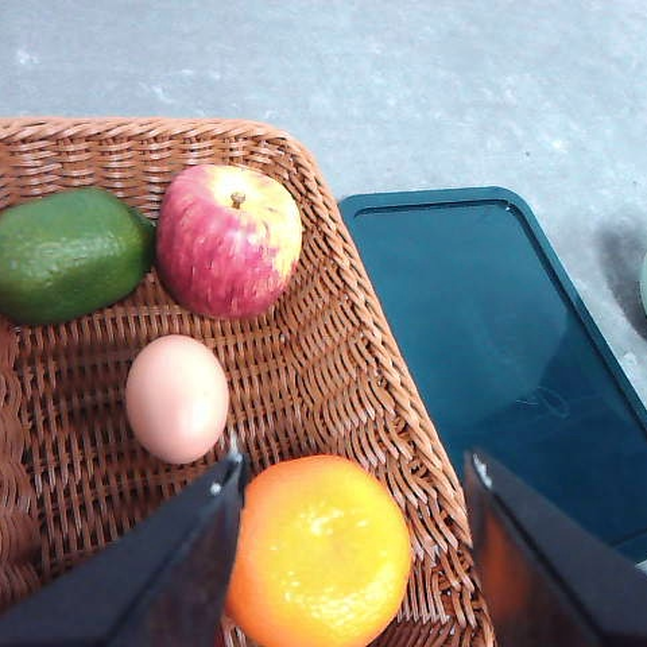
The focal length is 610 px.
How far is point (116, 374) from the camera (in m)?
0.298
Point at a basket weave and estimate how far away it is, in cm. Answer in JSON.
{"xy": [34, 475], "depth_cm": 26.3}
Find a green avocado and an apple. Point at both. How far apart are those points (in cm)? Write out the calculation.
Green avocado: at (57, 256), depth ≈ 26.6 cm
Apple: at (228, 243), depth ≈ 27.9 cm
Offset across the image ≈ 7.1 cm
Depth offset = 27.9 - 26.6 = 1.3 cm
Distance = sqrt(offset across the image^2 + depth offset^2) = sqrt(7.1^2 + 1.3^2) = 7.2 cm
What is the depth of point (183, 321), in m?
0.324
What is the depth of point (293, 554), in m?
0.226
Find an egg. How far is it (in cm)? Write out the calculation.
Location: (177, 396)
Opposite edges: (177, 336), (177, 463)
Apparent span = 463 - 336 = 127 px
Actual span ≈ 5.7 cm
Depth = focal length * actual span / apparent span = 610 * 5.7 / 127 = 27.4 cm
